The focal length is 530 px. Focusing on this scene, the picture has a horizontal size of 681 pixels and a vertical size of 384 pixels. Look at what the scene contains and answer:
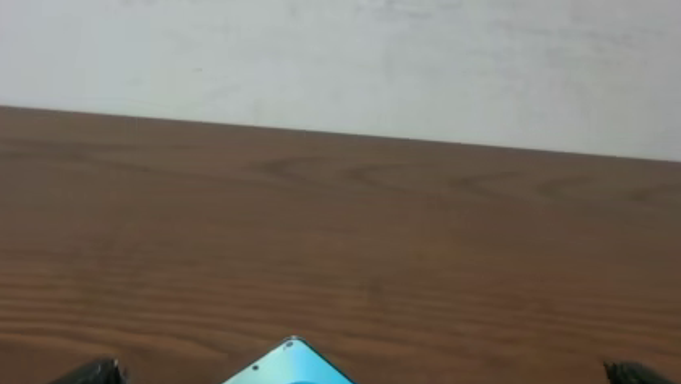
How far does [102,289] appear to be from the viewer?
35.3 cm

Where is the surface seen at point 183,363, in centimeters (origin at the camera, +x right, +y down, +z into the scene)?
(-9.1, 9.9, 30.5)

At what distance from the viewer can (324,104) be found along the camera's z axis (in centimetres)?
60.7

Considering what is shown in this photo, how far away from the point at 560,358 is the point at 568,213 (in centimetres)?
21.1

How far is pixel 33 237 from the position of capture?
0.39 meters

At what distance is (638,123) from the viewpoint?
63.6 cm

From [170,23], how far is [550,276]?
448 millimetres

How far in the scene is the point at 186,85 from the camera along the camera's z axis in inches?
23.24

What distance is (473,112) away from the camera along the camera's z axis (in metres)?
0.62

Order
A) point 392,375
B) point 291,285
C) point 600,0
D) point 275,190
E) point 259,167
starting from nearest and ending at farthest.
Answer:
1. point 392,375
2. point 291,285
3. point 275,190
4. point 259,167
5. point 600,0

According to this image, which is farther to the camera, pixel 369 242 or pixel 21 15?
pixel 21 15

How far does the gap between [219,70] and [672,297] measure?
0.49 metres

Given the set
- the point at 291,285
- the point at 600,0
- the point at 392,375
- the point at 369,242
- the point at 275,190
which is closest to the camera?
the point at 392,375

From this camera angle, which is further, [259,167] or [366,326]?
[259,167]

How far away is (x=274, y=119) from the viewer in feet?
2.01

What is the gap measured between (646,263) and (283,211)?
0.32 m

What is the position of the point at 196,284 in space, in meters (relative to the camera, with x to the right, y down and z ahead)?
(-0.099, 0.064, 0.366)

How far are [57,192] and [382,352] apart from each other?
0.31 metres

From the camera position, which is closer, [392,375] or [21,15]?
[392,375]

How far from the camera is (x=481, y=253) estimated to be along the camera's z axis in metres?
0.43

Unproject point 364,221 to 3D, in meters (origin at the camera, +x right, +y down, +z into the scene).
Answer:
(0.022, 0.026, 0.459)

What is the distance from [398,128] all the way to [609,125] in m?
0.26

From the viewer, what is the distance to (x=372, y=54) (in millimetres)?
583
